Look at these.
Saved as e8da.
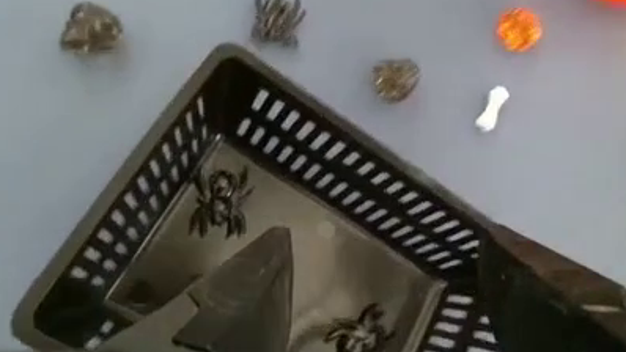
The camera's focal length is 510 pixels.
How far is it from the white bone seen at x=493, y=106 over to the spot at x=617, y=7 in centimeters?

13.5

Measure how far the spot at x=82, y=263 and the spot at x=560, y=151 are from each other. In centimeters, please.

24.7

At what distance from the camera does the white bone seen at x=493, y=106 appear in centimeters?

27.3

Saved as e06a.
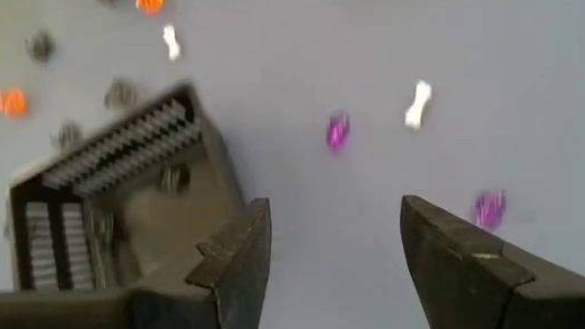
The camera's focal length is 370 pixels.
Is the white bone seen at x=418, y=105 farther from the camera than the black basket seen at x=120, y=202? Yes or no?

No.

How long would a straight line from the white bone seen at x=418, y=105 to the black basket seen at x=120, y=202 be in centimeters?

22.8

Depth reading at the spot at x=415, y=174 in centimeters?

22.2

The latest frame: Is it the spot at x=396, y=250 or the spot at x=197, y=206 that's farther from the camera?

spot at x=197, y=206

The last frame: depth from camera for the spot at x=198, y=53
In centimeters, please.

29.5

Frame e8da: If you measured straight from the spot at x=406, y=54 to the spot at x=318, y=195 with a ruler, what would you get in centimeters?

9.3

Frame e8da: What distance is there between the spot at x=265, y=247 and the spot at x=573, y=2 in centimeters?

30.3

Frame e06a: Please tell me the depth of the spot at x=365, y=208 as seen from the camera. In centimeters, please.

22.7

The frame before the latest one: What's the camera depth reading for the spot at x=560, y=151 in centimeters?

28.4

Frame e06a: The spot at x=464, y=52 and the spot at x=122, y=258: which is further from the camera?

spot at x=122, y=258

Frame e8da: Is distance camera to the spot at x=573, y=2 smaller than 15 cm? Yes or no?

No.

